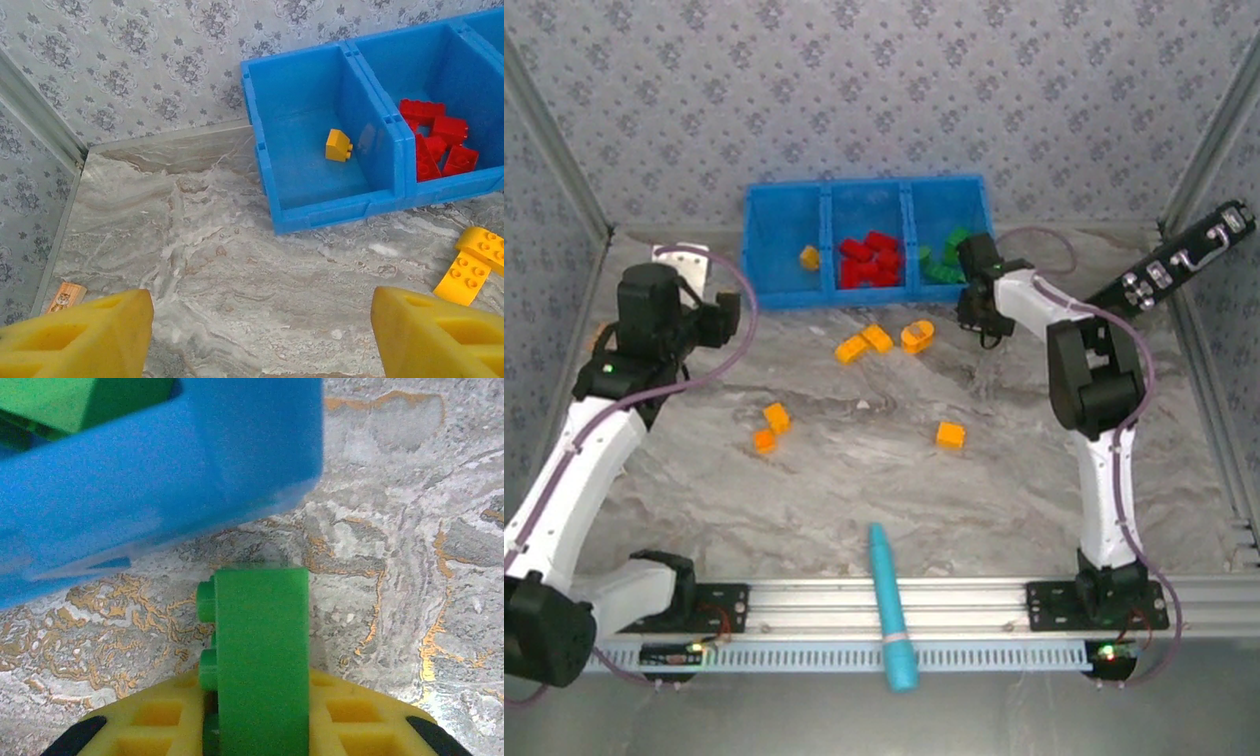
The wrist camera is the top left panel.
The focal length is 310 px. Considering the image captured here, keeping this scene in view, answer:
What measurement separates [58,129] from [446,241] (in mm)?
612

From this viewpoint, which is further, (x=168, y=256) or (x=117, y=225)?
(x=117, y=225)

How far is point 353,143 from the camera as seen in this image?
45.4 centimetres

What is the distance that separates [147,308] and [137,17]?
433 mm

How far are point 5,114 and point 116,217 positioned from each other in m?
0.222

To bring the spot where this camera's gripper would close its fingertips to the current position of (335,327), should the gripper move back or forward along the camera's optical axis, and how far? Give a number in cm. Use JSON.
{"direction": "forward", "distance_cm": 23.6}

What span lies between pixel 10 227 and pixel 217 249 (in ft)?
0.977

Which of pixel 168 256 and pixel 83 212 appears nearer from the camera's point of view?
pixel 168 256

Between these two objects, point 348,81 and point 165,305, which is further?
point 348,81

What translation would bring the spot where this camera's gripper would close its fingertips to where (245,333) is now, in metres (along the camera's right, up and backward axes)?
(-0.012, -0.123, -0.246)

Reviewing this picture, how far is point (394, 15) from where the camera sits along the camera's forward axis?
43.9 centimetres

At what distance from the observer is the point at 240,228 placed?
41.5 centimetres

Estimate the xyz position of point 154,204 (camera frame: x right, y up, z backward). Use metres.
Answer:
(-0.150, -0.023, -0.459)

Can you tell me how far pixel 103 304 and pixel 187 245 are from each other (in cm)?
33.9

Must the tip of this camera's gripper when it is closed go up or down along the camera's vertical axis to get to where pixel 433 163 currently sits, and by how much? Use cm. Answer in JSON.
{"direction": "up", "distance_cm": 6.7}

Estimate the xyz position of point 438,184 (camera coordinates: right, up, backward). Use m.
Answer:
(0.205, 0.005, -0.345)

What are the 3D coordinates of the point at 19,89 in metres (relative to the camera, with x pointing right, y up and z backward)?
(-0.353, 0.150, -0.458)

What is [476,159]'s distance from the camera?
396 millimetres

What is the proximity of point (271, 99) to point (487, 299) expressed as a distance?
376 millimetres

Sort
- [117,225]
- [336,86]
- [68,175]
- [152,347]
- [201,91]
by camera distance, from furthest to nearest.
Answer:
[68,175] → [201,91] → [336,86] → [117,225] → [152,347]

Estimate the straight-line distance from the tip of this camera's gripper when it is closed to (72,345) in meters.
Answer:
0.050

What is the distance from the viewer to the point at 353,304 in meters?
0.340

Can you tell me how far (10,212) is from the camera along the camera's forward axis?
43.5 cm

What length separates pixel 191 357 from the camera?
0.332 metres

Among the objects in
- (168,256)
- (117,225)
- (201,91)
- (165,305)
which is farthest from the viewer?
(201,91)

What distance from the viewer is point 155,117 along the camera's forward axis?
54.4 cm

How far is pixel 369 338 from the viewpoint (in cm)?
31.8
